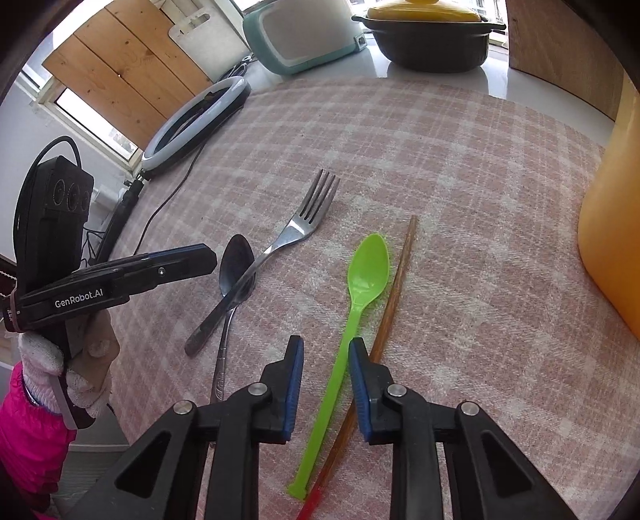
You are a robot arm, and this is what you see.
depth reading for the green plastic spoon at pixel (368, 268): 5.6 inches
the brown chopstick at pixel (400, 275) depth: 5.4 inches
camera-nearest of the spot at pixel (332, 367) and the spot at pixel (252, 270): the spot at pixel (332, 367)
